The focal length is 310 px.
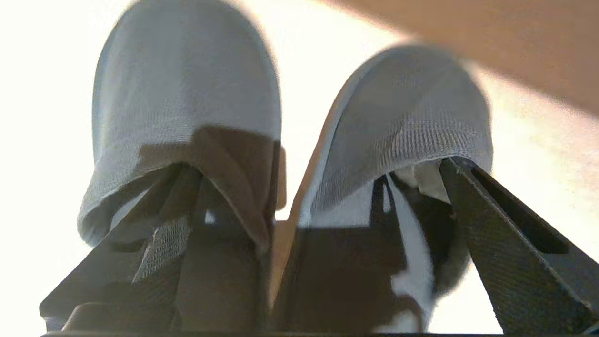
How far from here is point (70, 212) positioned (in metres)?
0.162

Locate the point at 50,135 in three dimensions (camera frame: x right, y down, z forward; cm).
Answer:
(-13.5, -1.8, 16.5)

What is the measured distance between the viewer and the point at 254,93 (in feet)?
0.440

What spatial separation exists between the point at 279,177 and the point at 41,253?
0.429ft

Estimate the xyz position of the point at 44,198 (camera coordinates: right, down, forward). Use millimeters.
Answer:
(-134, 16, 161)

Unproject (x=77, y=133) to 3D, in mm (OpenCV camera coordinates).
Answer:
(-122, -19, 168)

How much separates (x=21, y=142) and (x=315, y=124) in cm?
16.2

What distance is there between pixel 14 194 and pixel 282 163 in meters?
0.142

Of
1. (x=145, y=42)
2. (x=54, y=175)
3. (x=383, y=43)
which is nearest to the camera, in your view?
(x=145, y=42)

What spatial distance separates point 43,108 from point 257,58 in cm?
12.5

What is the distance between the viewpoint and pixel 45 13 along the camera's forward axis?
172 millimetres

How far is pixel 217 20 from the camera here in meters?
0.129

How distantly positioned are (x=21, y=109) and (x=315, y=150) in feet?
0.541

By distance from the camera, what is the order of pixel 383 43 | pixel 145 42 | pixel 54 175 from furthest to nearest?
1. pixel 383 43
2. pixel 54 175
3. pixel 145 42

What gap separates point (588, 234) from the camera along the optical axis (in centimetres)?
23.0

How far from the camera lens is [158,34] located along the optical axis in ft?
0.389

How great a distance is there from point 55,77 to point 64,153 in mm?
43

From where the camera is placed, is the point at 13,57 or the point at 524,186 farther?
the point at 524,186

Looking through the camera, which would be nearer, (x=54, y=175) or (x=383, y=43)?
(x=54, y=175)

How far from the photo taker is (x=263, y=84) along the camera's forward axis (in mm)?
139

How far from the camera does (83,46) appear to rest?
174 mm

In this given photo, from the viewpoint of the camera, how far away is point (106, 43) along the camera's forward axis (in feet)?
0.577

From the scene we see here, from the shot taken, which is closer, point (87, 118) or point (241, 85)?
point (241, 85)
